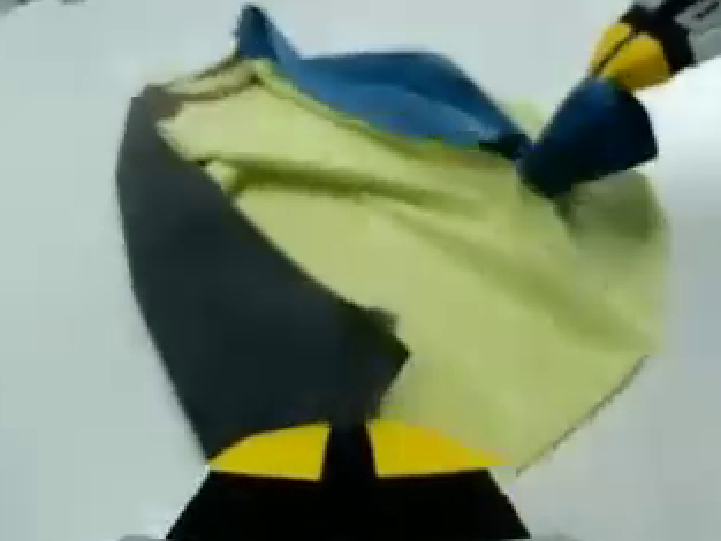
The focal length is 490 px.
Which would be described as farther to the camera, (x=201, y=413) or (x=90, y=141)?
(x=90, y=141)

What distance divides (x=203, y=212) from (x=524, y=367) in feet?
0.629

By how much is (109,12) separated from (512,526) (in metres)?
0.786

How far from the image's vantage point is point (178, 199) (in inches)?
10.99

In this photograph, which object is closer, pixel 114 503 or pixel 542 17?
pixel 114 503

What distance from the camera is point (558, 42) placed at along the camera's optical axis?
53.9 centimetres

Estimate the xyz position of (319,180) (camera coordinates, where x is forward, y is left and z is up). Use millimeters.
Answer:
(310, 27, 57)

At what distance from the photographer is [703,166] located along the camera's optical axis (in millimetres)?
361

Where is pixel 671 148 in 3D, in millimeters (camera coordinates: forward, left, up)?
(379, -290, 103)

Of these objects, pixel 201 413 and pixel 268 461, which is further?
pixel 201 413

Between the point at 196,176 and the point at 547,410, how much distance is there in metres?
0.237

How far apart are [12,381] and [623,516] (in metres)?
0.295

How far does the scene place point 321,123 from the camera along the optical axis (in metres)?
0.364

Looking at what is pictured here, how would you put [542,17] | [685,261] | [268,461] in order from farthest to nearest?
[542,17]
[685,261]
[268,461]

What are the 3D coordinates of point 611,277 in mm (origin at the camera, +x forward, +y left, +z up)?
(266, -150, -8)

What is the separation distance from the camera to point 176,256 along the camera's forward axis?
0.831ft

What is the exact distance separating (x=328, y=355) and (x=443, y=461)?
114mm

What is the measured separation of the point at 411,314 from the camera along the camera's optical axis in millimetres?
246

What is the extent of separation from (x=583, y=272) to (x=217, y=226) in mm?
212

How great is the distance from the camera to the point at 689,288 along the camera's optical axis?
0.262m

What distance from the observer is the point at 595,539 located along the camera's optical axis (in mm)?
168

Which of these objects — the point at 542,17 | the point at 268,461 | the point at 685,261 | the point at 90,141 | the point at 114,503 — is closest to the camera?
the point at 268,461

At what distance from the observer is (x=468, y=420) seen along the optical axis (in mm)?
208
